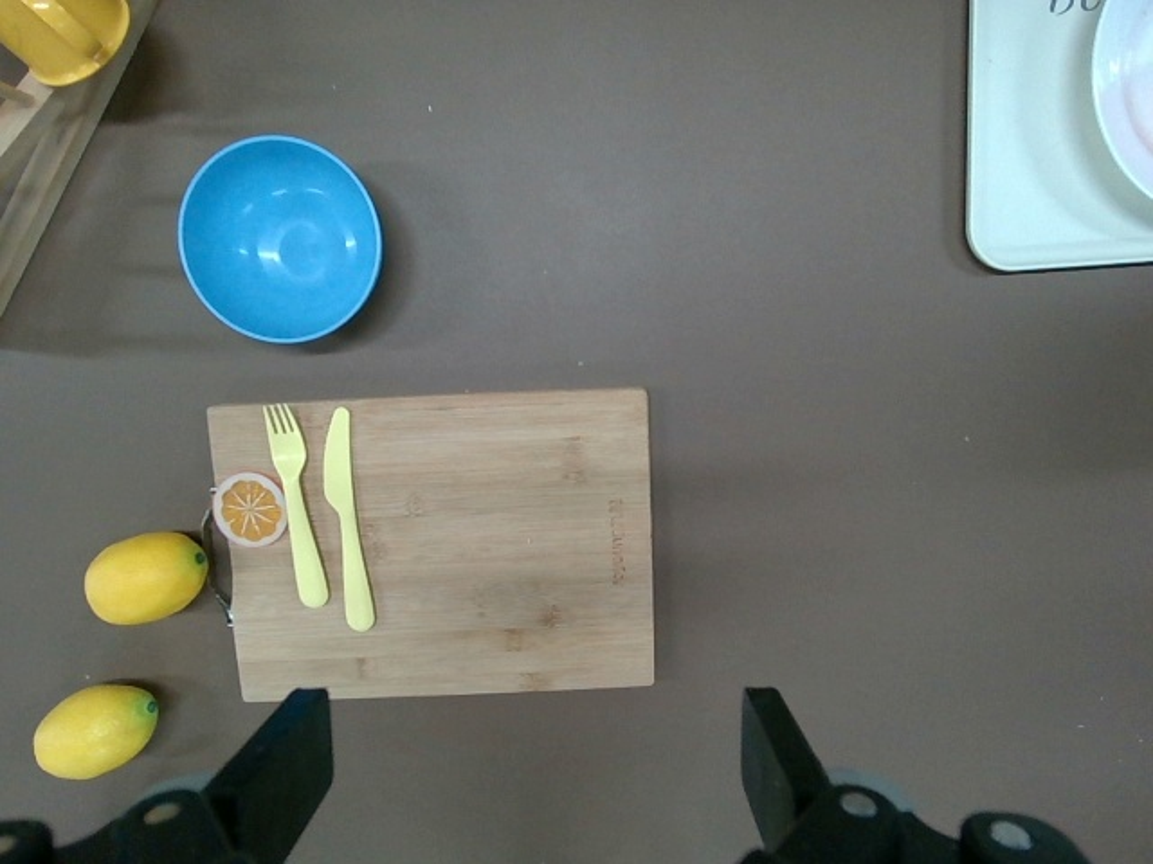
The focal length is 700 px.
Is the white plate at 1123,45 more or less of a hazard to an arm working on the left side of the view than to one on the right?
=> Less
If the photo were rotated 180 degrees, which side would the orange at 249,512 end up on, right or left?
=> Right
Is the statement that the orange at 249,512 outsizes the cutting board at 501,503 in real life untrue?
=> Yes
